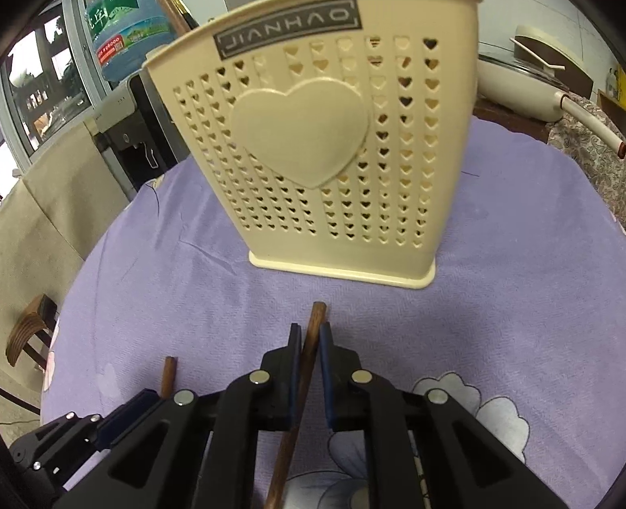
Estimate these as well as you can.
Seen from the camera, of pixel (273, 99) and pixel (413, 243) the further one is pixel (413, 243).
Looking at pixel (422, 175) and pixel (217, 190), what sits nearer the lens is pixel (422, 175).
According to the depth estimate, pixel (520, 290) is 4.7 inches from the camera.
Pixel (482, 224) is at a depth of 6.4 inches.
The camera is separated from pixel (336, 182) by 4.1 inches.
